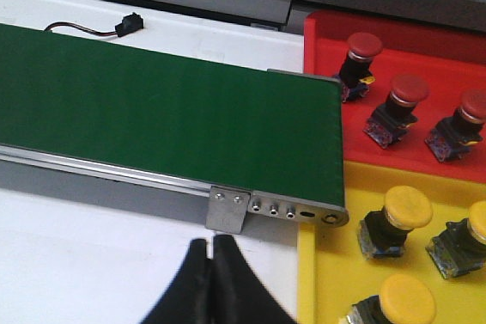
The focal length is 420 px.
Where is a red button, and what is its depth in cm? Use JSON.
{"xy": [364, 44], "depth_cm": 46.2}
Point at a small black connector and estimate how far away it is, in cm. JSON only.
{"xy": [131, 22], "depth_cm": 56.0}
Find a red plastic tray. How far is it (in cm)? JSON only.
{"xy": [446, 57], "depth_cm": 58.0}
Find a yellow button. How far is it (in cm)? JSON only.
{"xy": [406, 301], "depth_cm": 28.9}
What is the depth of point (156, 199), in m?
0.413
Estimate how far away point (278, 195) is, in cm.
34.2
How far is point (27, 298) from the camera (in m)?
0.346
